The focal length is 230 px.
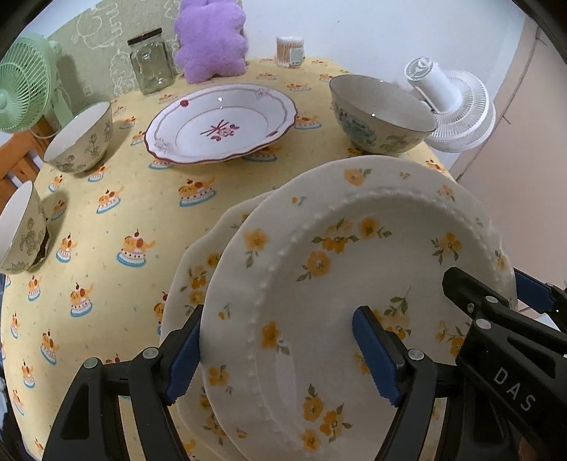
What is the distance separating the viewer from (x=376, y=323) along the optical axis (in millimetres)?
92

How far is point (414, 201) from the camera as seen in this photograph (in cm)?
11.0

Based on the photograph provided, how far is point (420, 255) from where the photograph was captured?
12.1 centimetres

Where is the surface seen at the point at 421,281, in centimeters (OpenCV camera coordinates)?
(8.6, 3.0, 12.0)

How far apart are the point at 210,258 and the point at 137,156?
207 mm

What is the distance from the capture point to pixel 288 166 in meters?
0.227

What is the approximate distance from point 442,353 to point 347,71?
52.8cm

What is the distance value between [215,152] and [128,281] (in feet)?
0.518

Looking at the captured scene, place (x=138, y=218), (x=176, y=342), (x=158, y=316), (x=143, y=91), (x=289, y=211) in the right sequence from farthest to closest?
(x=143, y=91) → (x=138, y=218) → (x=158, y=316) → (x=289, y=211) → (x=176, y=342)

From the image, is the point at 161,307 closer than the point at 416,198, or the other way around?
the point at 416,198

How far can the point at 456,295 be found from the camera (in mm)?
96

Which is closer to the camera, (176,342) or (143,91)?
(176,342)

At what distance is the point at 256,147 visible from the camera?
0.194 m

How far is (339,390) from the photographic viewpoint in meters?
0.103

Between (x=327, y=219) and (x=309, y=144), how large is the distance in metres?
0.169

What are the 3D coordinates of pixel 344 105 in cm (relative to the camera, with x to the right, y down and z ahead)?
(5.9, -12.1, 18.9)

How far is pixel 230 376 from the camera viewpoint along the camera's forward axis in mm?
83

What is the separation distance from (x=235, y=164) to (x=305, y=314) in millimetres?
173

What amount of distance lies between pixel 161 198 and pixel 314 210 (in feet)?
0.558

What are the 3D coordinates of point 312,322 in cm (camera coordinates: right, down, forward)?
(1.5, 4.8, 11.1)

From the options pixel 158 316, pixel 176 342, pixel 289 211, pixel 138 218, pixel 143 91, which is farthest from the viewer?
pixel 143 91

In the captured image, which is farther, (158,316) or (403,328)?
(158,316)

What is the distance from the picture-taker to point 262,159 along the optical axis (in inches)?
9.09
